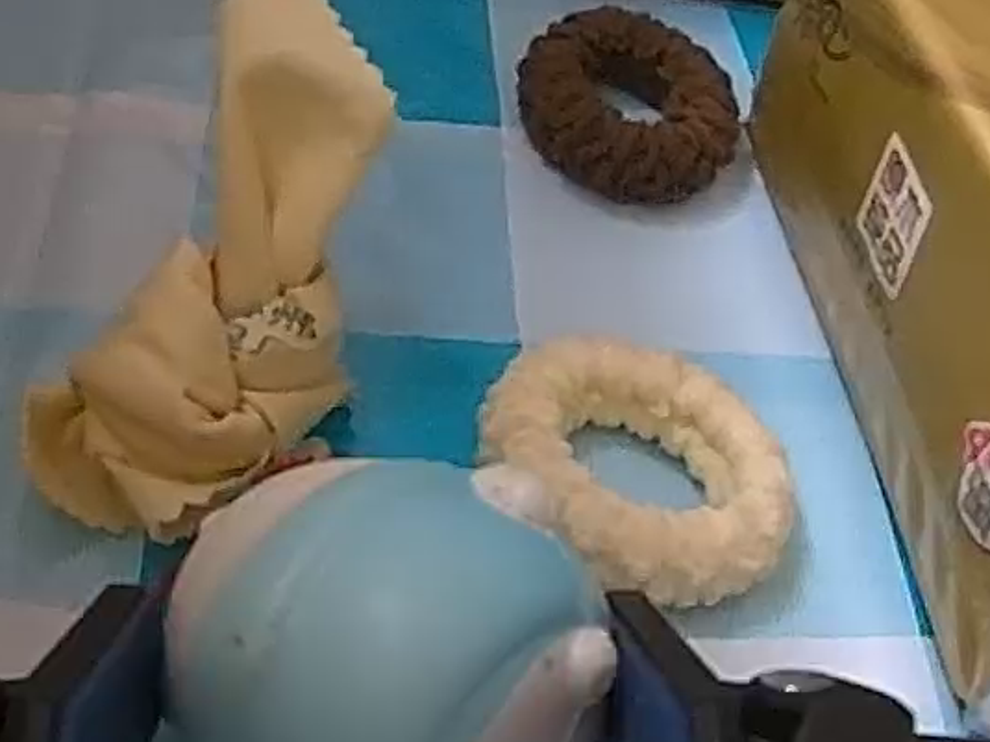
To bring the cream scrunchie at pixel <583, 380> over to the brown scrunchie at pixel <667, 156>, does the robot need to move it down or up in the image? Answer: Up
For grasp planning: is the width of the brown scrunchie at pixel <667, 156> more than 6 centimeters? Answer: No
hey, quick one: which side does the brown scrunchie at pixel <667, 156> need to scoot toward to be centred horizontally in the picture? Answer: Left
